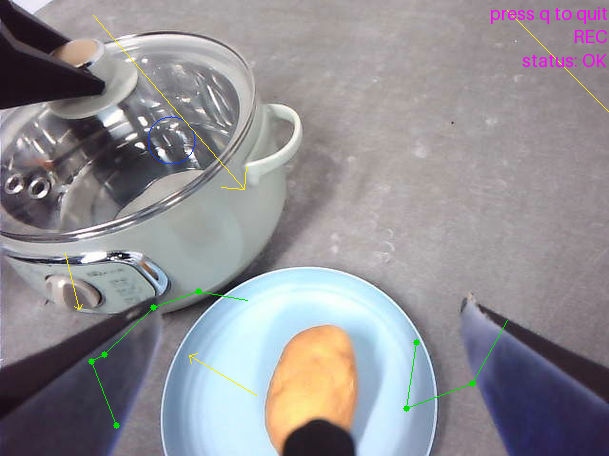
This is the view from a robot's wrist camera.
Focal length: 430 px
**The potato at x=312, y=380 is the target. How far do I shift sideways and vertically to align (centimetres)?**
right by 0.1 cm and down by 12.2 cm

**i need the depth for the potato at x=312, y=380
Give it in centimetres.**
27.9 cm

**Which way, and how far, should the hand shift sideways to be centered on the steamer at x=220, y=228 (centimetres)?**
left by 6.9 cm

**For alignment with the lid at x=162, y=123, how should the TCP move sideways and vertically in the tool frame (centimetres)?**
left by 15.1 cm and up by 1.2 cm

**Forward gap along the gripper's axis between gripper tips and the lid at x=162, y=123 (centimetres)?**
33.1 cm

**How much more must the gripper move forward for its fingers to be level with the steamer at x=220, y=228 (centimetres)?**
18.8 cm

